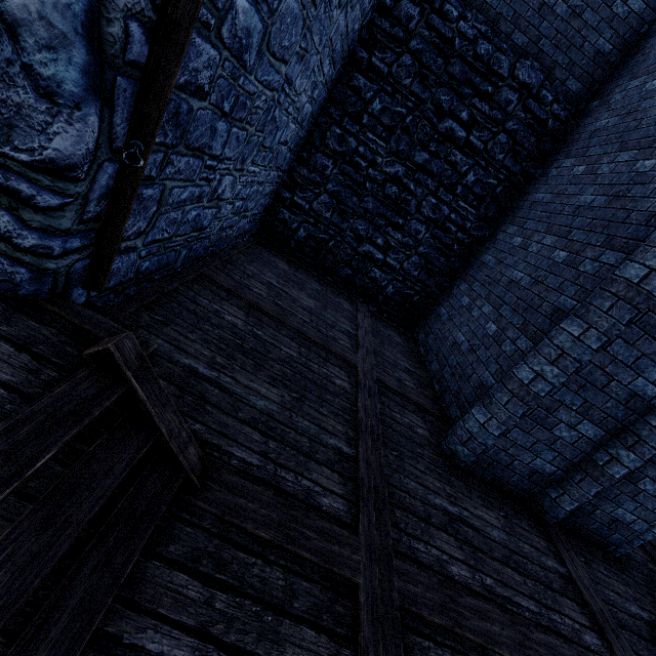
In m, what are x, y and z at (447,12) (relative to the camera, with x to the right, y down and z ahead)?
(2.30, -6.08, 6.32)

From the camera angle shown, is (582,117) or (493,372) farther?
(582,117)

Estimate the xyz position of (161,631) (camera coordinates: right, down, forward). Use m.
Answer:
(-0.79, 1.45, 1.57)

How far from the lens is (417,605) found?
2402 millimetres

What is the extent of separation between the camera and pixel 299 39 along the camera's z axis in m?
3.88

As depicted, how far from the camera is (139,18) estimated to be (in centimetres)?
154

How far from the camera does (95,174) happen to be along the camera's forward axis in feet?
6.01

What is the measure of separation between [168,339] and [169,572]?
2.00 meters

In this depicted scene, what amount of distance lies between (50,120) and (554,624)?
528 cm

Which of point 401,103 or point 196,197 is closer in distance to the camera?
point 196,197

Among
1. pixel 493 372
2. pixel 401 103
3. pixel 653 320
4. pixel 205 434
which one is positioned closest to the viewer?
pixel 205 434

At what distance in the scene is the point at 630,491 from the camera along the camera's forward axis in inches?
172

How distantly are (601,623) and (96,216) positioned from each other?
5831 millimetres

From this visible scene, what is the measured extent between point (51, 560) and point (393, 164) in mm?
7946

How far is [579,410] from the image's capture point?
156 inches

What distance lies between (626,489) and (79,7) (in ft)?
22.3

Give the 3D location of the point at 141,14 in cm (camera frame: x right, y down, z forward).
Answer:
(-87, -146, 153)

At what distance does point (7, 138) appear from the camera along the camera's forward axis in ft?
5.16

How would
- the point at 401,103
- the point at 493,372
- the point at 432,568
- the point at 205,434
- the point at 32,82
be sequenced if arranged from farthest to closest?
the point at 401,103 → the point at 493,372 → the point at 432,568 → the point at 205,434 → the point at 32,82

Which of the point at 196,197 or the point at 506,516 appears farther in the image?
the point at 506,516

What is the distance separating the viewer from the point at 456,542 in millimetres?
3203

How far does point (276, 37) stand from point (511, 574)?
5.91 m

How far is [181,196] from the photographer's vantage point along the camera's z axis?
3.38 metres
